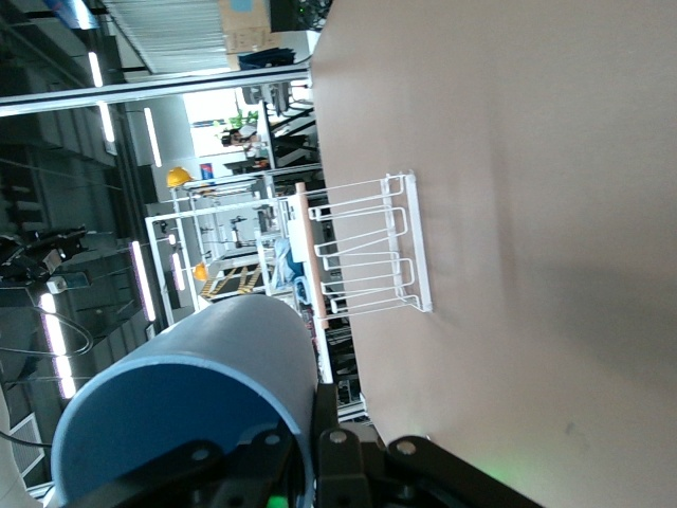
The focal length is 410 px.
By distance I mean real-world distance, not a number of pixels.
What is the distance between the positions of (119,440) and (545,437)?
0.446 m

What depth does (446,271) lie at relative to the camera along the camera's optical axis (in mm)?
617

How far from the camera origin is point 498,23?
394 mm

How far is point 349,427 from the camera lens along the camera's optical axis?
0.439ft

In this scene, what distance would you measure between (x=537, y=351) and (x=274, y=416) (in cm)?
33.4

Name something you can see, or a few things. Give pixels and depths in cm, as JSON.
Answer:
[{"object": "cup", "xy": [201, 392], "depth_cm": 18.8}]

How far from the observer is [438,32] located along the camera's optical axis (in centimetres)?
50.7

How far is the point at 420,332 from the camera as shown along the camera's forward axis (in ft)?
2.565

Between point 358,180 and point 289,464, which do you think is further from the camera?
point 358,180

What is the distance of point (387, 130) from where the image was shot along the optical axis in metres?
0.750

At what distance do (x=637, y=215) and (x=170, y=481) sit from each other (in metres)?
0.327

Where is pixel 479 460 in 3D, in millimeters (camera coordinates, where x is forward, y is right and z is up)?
(625, 213, -316)

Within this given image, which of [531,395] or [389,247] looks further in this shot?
[389,247]

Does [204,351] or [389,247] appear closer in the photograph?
[204,351]

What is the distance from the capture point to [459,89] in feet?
1.594

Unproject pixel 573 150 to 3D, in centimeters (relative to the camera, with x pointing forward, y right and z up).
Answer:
(33.4, 19.1, 8.6)

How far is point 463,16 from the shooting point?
0.448 meters

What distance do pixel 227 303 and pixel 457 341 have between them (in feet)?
1.702
